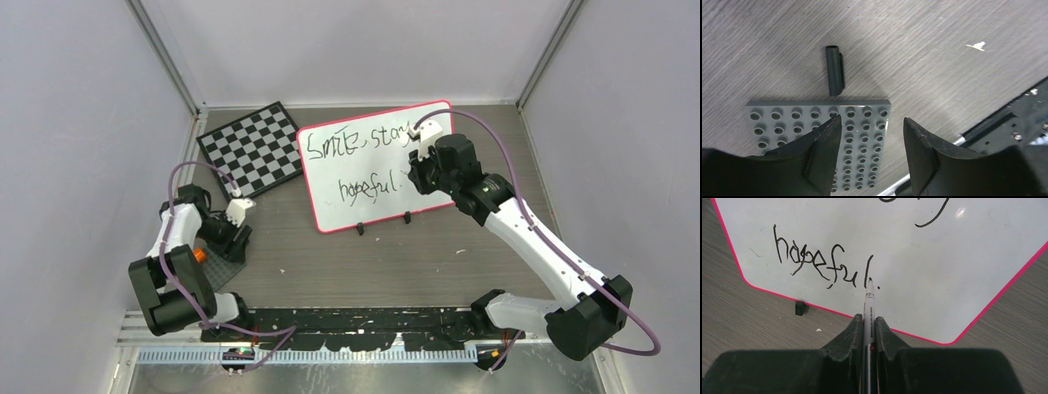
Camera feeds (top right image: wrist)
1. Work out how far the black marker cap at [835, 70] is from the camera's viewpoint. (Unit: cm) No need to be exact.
15
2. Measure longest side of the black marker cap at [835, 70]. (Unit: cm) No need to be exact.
4
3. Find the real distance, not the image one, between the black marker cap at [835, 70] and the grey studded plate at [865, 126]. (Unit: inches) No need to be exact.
3
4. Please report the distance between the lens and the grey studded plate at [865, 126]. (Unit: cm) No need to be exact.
19
